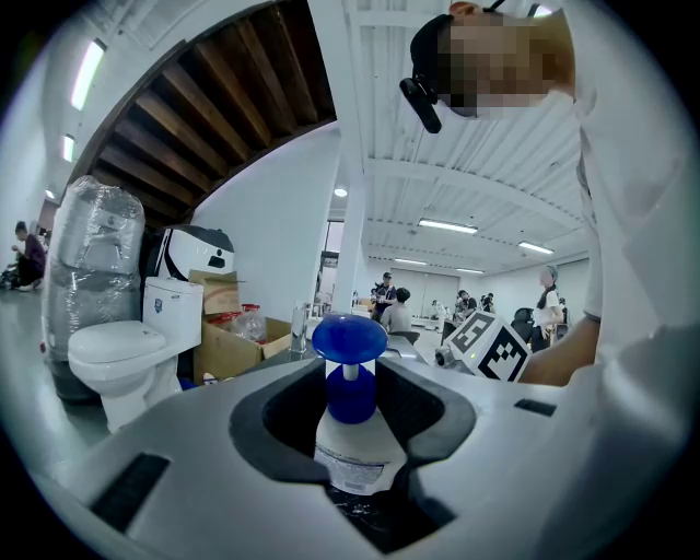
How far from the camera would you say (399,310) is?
7.918 ft

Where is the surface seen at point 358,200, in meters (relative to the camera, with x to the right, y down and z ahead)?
(0.120, -1.117, 2.214)

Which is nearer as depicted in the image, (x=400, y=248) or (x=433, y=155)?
(x=433, y=155)

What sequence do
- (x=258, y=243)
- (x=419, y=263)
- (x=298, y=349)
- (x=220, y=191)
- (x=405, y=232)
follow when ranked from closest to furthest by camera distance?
(x=298, y=349) < (x=258, y=243) < (x=220, y=191) < (x=405, y=232) < (x=419, y=263)

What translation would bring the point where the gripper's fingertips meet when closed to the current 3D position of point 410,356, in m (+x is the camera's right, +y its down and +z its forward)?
(0.239, 0.259, 0.504)

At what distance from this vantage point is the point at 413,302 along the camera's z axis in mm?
4707

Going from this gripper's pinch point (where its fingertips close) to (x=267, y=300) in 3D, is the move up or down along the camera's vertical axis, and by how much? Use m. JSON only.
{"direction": "down", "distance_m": 0.120}

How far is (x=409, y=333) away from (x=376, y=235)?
9.299 ft

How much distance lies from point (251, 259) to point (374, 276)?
3.95 m

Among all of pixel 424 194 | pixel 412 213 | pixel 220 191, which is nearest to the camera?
pixel 220 191

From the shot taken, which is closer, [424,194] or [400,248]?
[424,194]

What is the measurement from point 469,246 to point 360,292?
3.35m

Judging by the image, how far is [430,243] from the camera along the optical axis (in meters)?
4.10

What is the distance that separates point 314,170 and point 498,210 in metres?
3.23

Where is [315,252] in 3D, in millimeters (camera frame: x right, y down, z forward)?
(-272, -216, 1286)

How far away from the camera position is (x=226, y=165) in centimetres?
128.3

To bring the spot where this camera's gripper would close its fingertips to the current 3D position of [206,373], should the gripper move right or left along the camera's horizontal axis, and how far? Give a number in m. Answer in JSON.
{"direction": "left", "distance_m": 0.824}

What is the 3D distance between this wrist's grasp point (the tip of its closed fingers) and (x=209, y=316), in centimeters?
114.2

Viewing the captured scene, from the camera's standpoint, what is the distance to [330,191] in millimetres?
1376

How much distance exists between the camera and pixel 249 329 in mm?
1043

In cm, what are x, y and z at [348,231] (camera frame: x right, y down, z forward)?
(-1.9, -64.3, 216.3)

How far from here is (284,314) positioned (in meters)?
1.26

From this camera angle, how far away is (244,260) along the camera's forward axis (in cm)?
132.5

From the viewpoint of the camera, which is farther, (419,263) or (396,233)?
(419,263)

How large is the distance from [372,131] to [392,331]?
2633 millimetres

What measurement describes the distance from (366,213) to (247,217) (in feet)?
8.94

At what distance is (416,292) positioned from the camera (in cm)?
474.5
